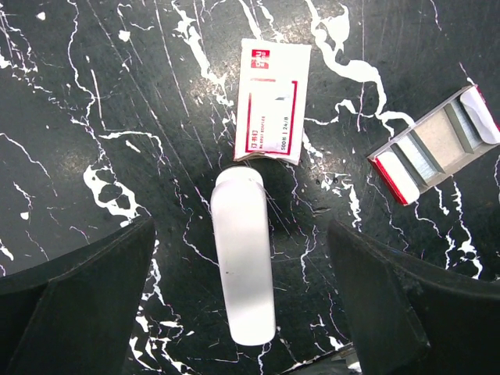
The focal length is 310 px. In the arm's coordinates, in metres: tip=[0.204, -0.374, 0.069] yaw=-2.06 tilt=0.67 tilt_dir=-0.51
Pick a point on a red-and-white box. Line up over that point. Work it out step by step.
Red-and-white box: pixel (275, 68)
Where the gripper would land: (240, 224)
Error right in the image ≈ 0.020 m
Error up in the image ≈ 0.080 m
Image right, in the arm's axes = (cos(yaw), sin(yaw)) = (cos(-2.06), sin(-2.06)) = (-0.470, -0.883)
Image up, in the arm's axes = (-sin(yaw), cos(yaw)) = (0.883, -0.470)
Move = error right * image right + error up * image up = 0.020 * (-0.470, -0.883) + 0.080 * (0.883, -0.470) = (0.061, -0.055) m
Target = tip + move = (0.204, -0.374) + (0.061, -0.055) = (0.265, -0.429) m
Distance to move = sqrt(0.061^2 + (-0.055)^2) = 0.082 m
Already lined up (within 0.02 m)? 0.082 >= 0.02, so no
